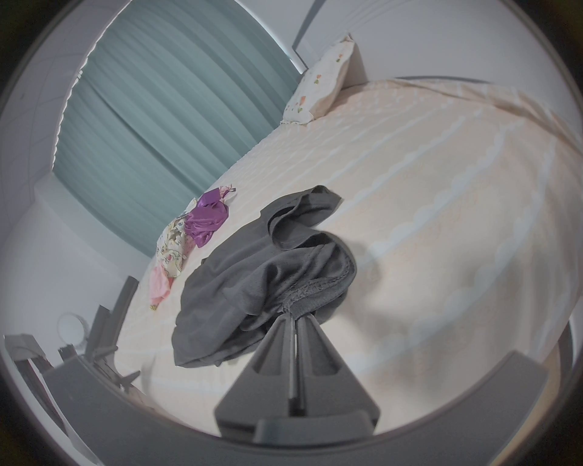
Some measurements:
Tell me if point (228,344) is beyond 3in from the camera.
Yes.

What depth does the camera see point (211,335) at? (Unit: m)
Its depth is about 0.137m.

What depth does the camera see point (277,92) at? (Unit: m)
I'd estimate 1.133m.

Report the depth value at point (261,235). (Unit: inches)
It's about 8.8in away.

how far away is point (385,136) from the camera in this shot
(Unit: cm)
Estimated at 22.6cm.

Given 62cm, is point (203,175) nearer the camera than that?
No.

